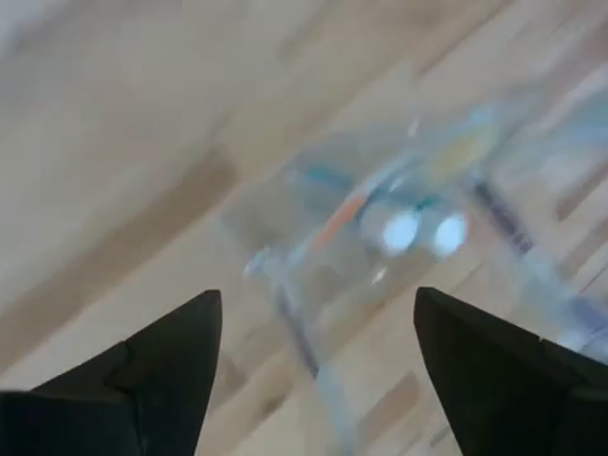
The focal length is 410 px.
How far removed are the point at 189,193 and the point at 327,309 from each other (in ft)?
0.489

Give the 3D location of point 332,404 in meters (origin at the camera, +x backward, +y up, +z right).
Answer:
(-0.369, -0.159, 0.025)

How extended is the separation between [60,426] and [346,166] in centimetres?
27.0

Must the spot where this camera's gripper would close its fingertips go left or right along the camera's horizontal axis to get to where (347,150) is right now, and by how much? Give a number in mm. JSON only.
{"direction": "right", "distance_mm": 25}

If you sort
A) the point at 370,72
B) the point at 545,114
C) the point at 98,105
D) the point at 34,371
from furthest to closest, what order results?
the point at 545,114, the point at 370,72, the point at 34,371, the point at 98,105

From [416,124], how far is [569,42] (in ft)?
0.591

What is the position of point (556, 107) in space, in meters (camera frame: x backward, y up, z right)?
(-0.390, 0.113, 0.235)

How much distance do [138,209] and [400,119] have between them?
0.195m

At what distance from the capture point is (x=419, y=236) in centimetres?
21.5

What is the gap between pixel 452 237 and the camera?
0.228m

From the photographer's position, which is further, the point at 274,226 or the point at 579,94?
the point at 579,94

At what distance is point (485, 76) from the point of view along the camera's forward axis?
13.16 inches

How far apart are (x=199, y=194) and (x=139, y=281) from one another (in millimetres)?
65

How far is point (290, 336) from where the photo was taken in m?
0.320

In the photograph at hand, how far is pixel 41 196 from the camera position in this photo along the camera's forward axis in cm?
20.9

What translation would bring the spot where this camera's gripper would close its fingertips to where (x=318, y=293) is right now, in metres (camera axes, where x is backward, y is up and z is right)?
(-0.211, -0.031, 0.006)

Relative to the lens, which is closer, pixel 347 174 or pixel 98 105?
pixel 98 105

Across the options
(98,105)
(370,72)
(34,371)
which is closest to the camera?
(98,105)

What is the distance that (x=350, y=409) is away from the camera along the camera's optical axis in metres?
0.382

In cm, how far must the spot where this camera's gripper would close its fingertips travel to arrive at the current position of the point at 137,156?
16.4

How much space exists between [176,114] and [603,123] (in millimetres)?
435

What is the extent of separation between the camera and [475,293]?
419mm

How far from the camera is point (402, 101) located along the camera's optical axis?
0.302 metres

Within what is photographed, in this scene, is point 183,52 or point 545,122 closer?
point 183,52

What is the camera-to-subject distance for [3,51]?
7.23 inches

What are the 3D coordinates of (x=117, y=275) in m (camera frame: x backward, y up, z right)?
(-0.240, -0.028, -0.112)

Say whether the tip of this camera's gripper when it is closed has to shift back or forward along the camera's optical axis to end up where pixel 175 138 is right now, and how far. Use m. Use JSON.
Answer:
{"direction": "forward", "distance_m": 0.124}
